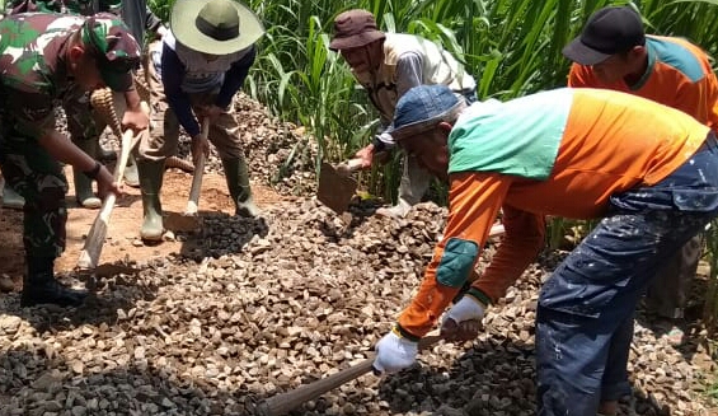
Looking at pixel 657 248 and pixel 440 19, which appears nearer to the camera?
pixel 657 248

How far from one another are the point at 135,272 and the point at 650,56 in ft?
6.76

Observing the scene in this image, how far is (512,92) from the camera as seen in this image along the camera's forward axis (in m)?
3.62

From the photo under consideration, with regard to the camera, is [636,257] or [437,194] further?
[437,194]

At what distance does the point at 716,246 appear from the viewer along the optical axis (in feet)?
10.8

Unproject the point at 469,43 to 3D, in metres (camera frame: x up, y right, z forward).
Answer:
(0.75, 0.50, 4.02)

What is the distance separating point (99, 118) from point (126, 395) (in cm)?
196

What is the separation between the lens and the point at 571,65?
3.61 metres

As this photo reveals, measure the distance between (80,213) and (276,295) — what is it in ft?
5.06

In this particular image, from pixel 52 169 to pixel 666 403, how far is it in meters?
2.26

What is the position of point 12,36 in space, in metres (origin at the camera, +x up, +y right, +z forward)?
(0.53, -1.08, 2.62)

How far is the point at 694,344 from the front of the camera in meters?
3.37

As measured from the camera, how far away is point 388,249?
3.75 metres

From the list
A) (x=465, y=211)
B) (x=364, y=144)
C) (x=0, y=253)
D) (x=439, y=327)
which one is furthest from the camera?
(x=364, y=144)

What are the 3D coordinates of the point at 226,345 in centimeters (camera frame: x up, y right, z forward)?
(-48, -46, 297)

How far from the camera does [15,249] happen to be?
3.75 metres

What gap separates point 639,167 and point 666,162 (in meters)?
0.07

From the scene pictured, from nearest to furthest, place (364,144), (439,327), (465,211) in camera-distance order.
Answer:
(465,211), (439,327), (364,144)

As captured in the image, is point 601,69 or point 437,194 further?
point 437,194

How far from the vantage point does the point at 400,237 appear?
3785 mm

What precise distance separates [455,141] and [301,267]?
1449 mm

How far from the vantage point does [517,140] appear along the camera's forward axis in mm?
2318

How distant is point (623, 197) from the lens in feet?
8.03
